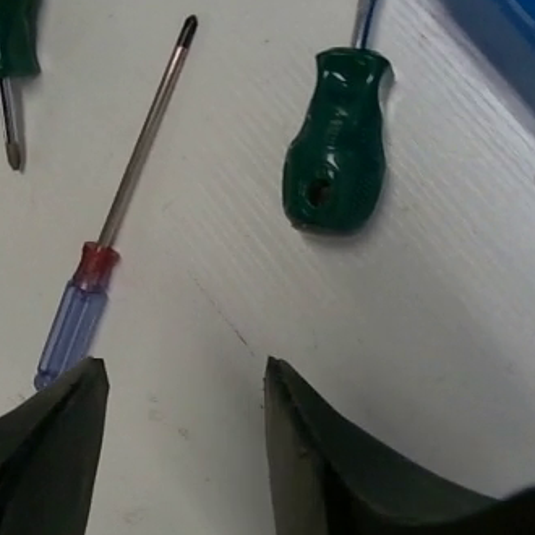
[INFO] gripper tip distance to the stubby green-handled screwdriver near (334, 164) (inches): 4
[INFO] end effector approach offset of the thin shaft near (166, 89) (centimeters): 14
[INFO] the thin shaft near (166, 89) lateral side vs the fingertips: left
